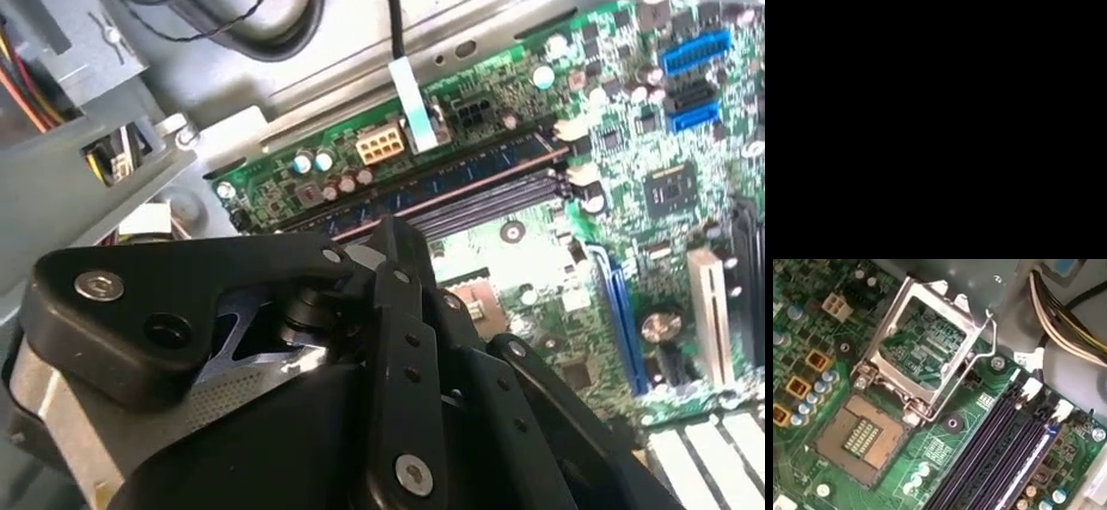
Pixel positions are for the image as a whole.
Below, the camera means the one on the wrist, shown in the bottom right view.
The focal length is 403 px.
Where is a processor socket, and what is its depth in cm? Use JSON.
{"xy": [866, 440], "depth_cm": 22.6}
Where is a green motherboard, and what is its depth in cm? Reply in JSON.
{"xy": [775, 445], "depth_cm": 22.4}
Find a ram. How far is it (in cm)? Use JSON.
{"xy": [1013, 487], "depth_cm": 21.7}
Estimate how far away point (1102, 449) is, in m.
0.244
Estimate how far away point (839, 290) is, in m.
0.226
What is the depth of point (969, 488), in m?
0.225
